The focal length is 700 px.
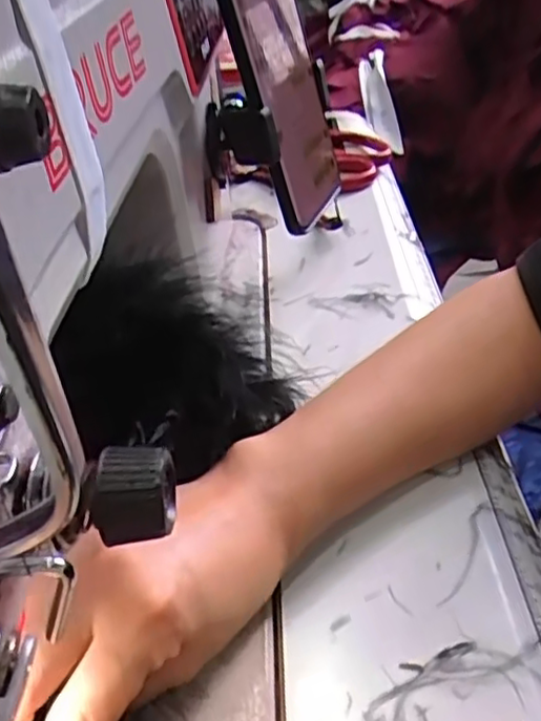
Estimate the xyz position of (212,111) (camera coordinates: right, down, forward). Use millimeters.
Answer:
(-35, -150, 419)

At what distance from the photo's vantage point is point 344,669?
0.253 metres

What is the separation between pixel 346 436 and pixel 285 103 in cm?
19.3

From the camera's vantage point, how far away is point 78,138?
19.2 centimetres

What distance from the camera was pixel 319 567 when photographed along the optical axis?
28.6 centimetres

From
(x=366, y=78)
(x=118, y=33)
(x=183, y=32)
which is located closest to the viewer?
(x=118, y=33)

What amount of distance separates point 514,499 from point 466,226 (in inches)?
58.96

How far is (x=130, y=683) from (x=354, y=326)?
0.250 metres

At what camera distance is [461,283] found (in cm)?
172.7

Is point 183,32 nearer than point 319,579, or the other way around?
point 319,579

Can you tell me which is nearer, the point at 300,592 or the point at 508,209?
the point at 300,592

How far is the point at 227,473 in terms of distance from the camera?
27.1 cm

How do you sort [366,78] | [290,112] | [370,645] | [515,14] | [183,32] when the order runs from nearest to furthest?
[370,645], [183,32], [290,112], [515,14], [366,78]

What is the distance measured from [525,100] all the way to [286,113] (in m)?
1.466

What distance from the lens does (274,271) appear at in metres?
0.460

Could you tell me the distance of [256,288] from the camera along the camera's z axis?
1.472 ft

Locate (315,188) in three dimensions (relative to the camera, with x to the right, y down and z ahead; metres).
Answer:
(0.027, -0.103, 0.414)

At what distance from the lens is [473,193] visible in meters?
1.709

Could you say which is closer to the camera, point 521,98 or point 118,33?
point 118,33

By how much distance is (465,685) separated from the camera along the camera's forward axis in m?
0.245

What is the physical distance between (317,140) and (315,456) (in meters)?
0.215

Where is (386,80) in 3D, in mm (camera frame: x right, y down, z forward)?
(304, -738, 1816)

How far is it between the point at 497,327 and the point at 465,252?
1.467 meters
